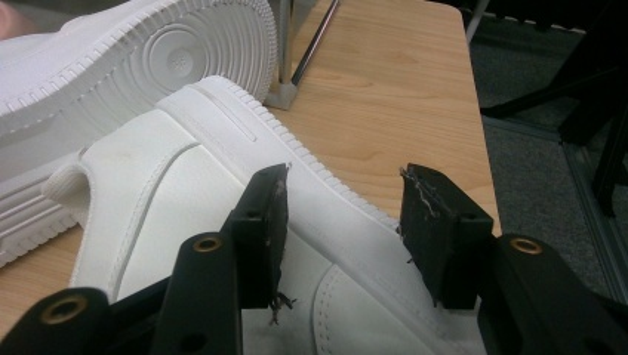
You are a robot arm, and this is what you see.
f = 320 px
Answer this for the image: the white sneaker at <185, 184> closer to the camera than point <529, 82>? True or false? True
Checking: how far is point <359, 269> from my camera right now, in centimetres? 9.2
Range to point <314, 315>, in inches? 3.5
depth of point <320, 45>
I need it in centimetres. 36.4
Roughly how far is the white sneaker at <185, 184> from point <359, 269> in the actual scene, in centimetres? 6.9
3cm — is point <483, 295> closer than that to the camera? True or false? False
